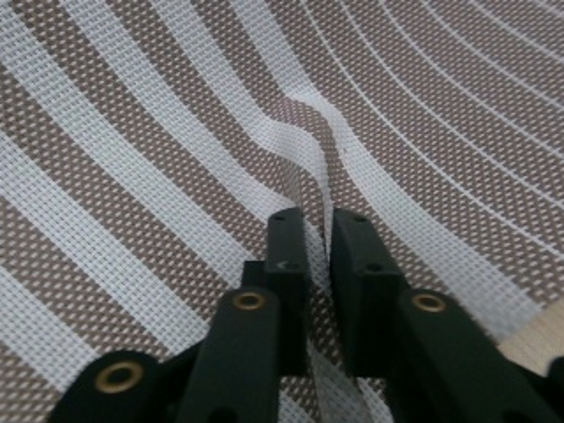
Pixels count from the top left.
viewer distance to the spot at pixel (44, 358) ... 0.093 meters
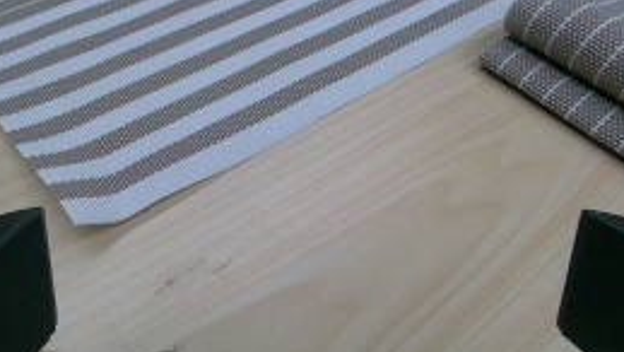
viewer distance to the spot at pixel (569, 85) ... 0.256 meters
